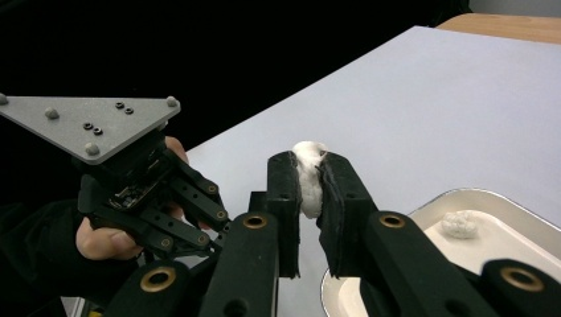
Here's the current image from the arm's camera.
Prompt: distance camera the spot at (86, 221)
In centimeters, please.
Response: It's 21cm away.

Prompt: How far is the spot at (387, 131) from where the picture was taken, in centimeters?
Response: 33cm.

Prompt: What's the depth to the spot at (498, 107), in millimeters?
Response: Around 291mm.

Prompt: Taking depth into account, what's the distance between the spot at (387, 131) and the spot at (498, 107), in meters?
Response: About 0.11m apart.

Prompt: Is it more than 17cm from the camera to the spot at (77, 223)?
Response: Yes

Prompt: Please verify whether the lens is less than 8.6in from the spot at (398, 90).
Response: No

